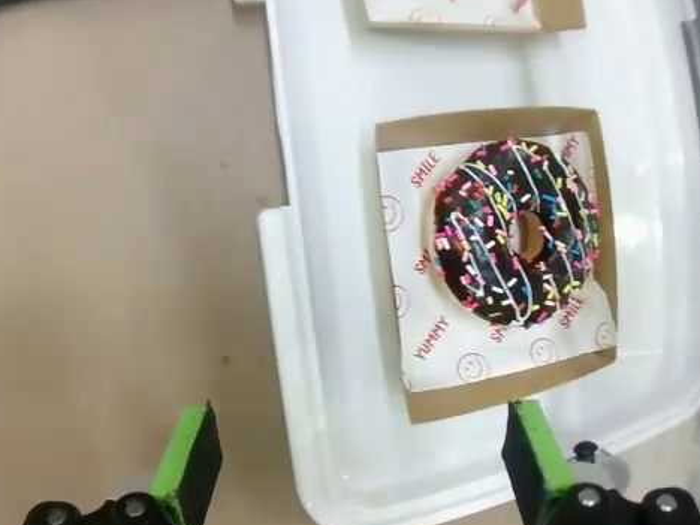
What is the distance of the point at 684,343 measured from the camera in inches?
12.95

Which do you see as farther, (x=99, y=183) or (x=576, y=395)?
(x=576, y=395)

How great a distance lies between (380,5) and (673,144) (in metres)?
0.22

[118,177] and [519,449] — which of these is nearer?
[519,449]

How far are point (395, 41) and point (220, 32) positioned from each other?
89 millimetres

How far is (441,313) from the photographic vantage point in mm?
278

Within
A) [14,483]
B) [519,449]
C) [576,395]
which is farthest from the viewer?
[576,395]

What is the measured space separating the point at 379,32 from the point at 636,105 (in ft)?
0.57

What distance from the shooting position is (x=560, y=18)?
262mm

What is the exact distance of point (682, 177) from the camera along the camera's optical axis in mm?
315

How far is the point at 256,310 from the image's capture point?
10.33 inches

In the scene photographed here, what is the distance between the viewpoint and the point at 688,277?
0.33 meters

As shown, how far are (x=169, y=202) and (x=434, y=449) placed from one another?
191mm

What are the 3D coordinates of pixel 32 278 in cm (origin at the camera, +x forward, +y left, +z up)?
(23.5, 15.7, -0.9)

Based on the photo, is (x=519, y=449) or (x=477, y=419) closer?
(x=519, y=449)

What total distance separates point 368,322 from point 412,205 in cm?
6.2

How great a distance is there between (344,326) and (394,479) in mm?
91

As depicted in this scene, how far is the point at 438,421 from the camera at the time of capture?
0.28 metres

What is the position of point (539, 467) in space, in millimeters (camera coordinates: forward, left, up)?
(113, -43, -47)

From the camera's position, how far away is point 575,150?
26.2cm

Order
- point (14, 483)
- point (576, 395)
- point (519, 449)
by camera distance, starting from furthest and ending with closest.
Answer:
point (576, 395), point (14, 483), point (519, 449)

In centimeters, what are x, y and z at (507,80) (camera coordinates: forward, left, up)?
(27.8, -8.8, 10.0)

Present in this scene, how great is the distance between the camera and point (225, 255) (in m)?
0.26
